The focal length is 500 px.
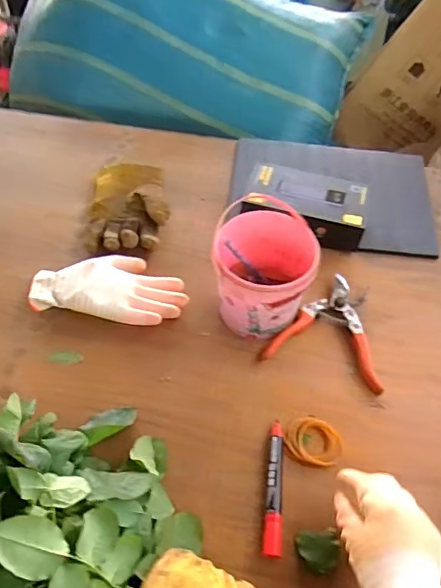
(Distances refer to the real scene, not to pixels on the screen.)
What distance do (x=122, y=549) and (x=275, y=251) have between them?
42.7cm

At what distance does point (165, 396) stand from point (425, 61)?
3.470 ft

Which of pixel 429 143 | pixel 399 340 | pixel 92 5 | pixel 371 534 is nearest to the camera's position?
pixel 371 534

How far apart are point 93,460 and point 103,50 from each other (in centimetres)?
91.4

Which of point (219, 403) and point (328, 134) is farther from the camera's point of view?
point (328, 134)

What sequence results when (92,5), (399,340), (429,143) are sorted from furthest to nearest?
1. (429,143)
2. (92,5)
3. (399,340)

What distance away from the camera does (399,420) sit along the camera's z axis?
0.623 metres

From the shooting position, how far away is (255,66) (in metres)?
1.122

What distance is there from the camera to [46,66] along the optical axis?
111.6cm

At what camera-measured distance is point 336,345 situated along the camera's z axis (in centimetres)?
68.0

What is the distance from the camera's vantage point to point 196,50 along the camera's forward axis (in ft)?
3.702

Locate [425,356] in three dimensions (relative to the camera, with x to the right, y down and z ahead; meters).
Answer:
(0.281, 0.087, 0.685)

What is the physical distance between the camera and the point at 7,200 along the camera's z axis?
876 millimetres

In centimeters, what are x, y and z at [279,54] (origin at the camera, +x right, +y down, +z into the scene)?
(12.5, -50.5, 110.2)

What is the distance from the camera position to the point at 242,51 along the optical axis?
1120 mm

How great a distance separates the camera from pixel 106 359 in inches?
26.21

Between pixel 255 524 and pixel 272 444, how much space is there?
9.3cm

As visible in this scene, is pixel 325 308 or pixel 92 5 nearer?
pixel 325 308

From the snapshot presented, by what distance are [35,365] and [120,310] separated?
0.433 ft

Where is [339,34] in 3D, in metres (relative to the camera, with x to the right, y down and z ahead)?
(0.265, -0.573, 1.160)

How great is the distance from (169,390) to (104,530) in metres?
0.235

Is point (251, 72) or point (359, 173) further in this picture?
point (251, 72)

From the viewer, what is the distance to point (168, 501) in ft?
1.741
